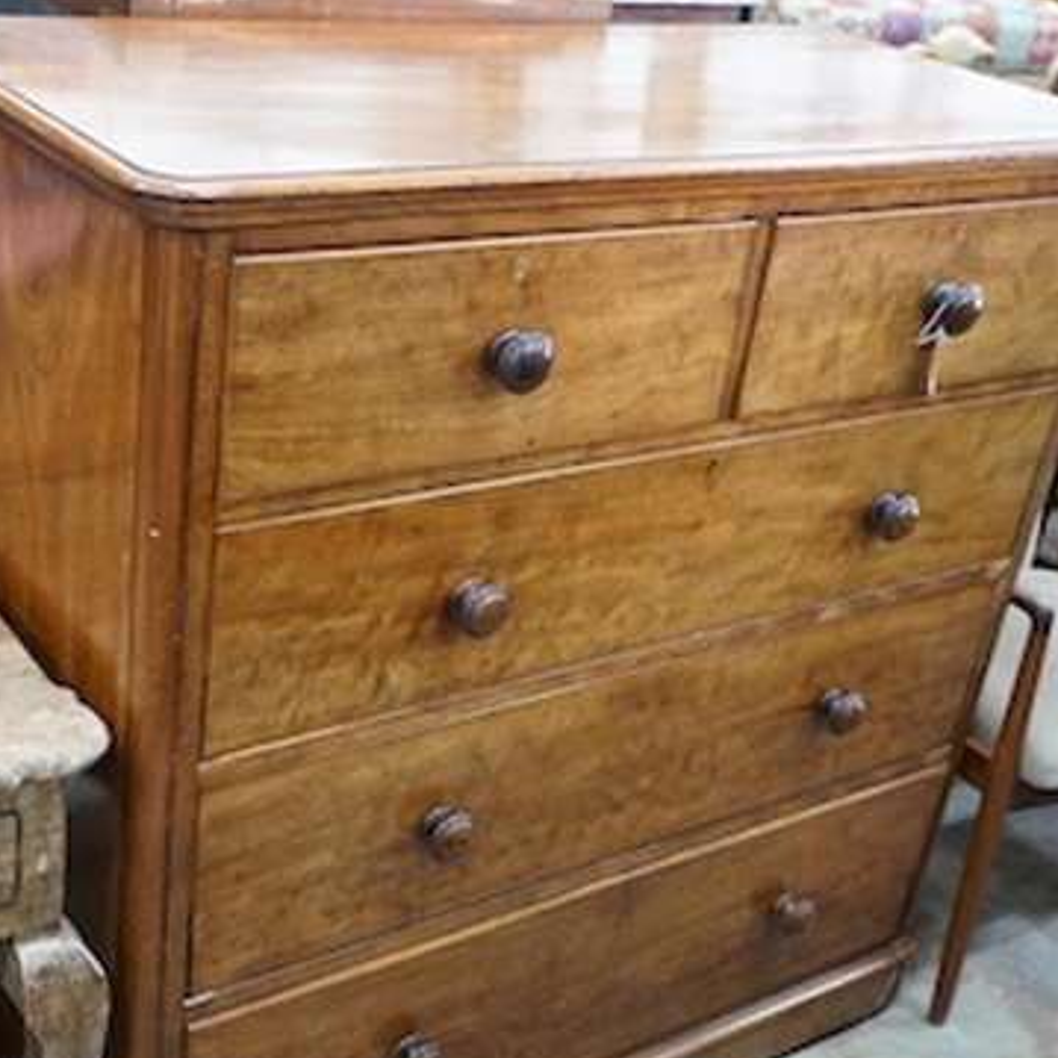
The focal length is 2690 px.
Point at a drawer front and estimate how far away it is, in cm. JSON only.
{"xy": [596, 561], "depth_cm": 264.9}
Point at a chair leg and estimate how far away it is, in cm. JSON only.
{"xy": [971, 894], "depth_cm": 336.1}
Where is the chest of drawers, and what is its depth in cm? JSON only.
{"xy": [481, 561], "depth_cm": 255.4}
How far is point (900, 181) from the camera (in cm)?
264.2
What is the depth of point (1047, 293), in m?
2.883
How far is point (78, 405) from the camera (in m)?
2.401
